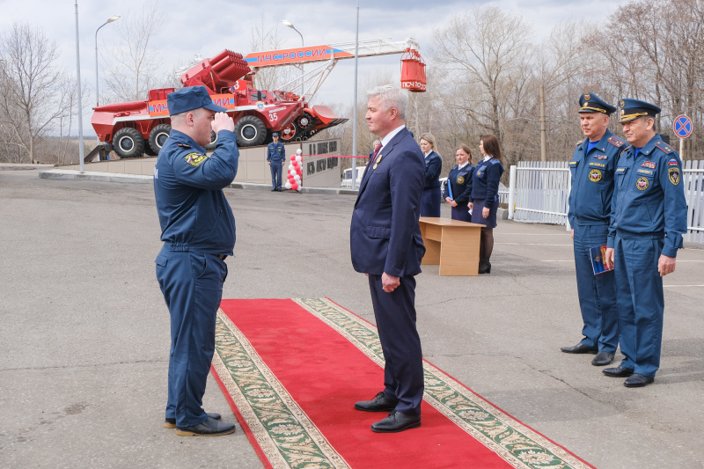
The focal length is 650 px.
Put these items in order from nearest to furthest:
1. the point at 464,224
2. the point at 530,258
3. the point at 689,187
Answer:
the point at 464,224, the point at 530,258, the point at 689,187

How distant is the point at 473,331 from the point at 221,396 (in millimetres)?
2573

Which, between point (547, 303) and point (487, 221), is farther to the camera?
point (487, 221)

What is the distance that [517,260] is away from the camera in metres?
9.96

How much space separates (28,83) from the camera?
1877 inches

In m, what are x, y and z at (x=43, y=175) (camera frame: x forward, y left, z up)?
(21.22, 10.13, 1.94)

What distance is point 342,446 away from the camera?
10.8 ft

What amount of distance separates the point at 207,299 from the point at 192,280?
0.13 m

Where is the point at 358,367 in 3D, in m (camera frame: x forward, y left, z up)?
(4.66, -0.05, -0.96)

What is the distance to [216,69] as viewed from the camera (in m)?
24.5

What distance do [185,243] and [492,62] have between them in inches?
1673

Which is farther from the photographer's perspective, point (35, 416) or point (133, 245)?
point (133, 245)

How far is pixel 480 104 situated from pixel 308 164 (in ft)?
73.7

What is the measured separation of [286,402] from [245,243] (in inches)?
270

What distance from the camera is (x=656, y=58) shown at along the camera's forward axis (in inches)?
1332

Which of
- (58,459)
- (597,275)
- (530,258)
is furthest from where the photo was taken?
(530,258)

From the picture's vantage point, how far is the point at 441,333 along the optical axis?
5.65 meters

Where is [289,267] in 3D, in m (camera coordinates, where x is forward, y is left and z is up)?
(8.73, 0.84, -0.45)

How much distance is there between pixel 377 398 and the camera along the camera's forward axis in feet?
12.6

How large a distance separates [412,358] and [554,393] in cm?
124

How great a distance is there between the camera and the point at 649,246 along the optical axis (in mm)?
4418

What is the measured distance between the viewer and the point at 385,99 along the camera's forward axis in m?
3.54

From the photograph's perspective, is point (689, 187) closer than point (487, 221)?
No
